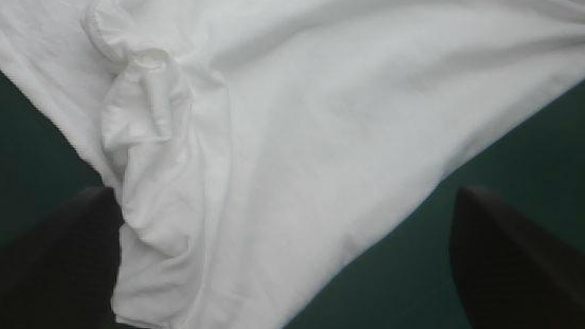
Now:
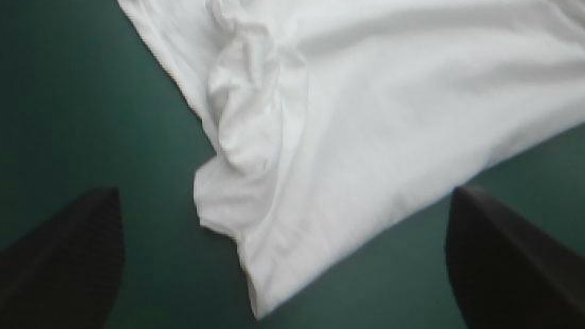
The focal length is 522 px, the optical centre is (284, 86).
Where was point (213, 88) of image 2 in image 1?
[108, 140]
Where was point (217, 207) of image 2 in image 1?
[135, 301]
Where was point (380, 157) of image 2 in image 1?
[323, 187]
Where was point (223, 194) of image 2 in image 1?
[138, 283]
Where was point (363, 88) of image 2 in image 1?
[297, 103]
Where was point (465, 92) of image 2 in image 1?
[414, 91]
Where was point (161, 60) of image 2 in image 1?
[31, 100]
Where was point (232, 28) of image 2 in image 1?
[120, 55]
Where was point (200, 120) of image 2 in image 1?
[98, 173]
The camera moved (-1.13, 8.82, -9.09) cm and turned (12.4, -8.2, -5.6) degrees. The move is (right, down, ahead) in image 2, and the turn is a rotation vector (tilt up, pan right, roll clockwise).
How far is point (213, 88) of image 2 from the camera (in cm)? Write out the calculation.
Same point in image 1: (108, 140)
Lens distortion: small
With the camera's turn undone = (108, 140) rotated by (-12.4, 8.2, 5.6) degrees = (172, 240)
Disparity in y = 240 - 88 = 152 px
Pixels from centre = 240 - 86 = 154 px
Depth = (focal length * move down - pixels from centre * move ahead) / disparity = (522 * 8.82 - 154 * (-9.09)) / 152 = (4604.04 - (-1399.86)) / 152 = 6003.9 / 152 = 39.5 cm
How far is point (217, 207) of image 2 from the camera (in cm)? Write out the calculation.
Same point in image 1: (135, 301)
Lens distortion: small
With the camera's turn undone = (135, 301) rotated by (-12.4, 8.2, 5.6) degrees = (173, 423)
Disparity in y = 423 - 207 = 216 px
Pixels from centre = 423 - 86 = 337 px
Depth = (focal length * move down - pixels from centre * move ahead) / disparity = (522 * 8.82 - 337 * (-9.09)) / 216 = (4604.04 - (-3063.33)) / 216 = 7667.37 / 216 = 35.5 cm
